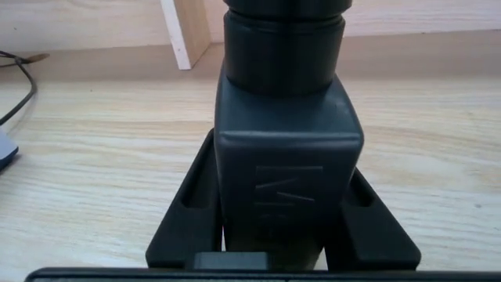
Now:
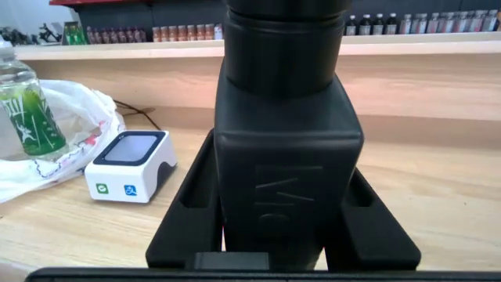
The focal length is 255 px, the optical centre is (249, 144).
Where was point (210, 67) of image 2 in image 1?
out of view
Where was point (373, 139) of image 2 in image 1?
[381, 74]
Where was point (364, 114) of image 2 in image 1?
[364, 34]
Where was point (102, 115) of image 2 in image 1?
out of view
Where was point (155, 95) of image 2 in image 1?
[47, 35]
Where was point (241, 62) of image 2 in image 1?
on the gripper
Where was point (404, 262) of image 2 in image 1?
on the gripper
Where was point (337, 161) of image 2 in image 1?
on the gripper
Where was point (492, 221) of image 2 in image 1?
out of view
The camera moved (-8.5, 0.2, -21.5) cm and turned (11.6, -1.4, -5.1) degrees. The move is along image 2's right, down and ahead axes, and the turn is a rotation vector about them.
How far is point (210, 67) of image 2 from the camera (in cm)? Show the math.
In image 1: out of view, so can't triangulate
Depth ≈ 65.5 cm
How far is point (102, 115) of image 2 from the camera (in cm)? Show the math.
In image 1: out of view, so can't triangulate
Depth ≈ 58.0 cm
